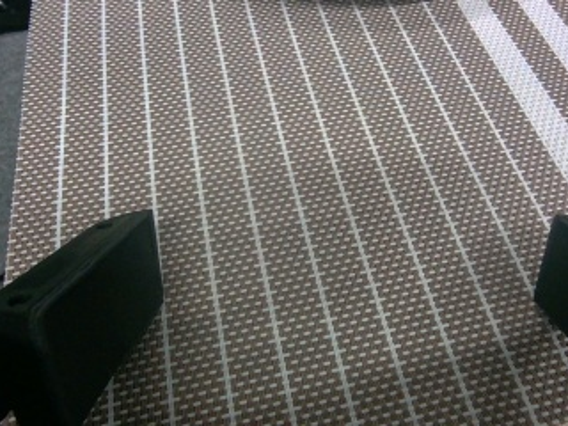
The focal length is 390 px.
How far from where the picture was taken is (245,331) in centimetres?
9.2

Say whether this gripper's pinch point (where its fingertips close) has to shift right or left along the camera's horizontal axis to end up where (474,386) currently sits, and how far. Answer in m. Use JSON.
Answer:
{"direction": "right", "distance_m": 0.025}

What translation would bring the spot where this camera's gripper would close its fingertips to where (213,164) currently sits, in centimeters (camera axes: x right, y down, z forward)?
(-3.8, -2.2, 0.0)

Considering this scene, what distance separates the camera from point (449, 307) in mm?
91

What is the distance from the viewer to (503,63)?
125 millimetres

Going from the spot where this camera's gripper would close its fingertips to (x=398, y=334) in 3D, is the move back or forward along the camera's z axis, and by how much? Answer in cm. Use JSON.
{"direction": "back", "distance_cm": 2.3}

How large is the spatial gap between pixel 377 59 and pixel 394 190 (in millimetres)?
51

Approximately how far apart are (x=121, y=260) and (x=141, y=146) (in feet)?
0.173

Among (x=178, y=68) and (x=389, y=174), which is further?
(x=178, y=68)

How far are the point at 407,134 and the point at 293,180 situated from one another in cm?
3.8

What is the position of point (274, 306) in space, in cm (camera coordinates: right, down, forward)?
(-0.2, 2.3, 9.4)

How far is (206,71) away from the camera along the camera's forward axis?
12.9cm

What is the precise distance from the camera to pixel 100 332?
0.067 metres

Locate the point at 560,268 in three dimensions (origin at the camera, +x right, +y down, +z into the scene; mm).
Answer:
(56, 11, 74)

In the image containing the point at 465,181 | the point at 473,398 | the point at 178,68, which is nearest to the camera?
the point at 473,398

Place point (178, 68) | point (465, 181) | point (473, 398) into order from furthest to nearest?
point (178, 68)
point (465, 181)
point (473, 398)

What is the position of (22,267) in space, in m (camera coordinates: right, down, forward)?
(-0.066, 0.014, 0.102)

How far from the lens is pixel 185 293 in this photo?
9.7 centimetres

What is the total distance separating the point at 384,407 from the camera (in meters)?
0.083

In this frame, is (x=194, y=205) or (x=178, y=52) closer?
(x=194, y=205)

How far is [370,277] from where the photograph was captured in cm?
9.6

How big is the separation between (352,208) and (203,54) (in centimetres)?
7.5

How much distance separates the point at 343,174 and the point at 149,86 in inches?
2.73

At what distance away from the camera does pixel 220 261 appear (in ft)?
0.327

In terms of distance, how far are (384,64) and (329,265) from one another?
7.3 cm

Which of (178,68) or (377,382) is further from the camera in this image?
(178,68)

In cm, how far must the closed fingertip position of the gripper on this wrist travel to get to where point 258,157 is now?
3.5
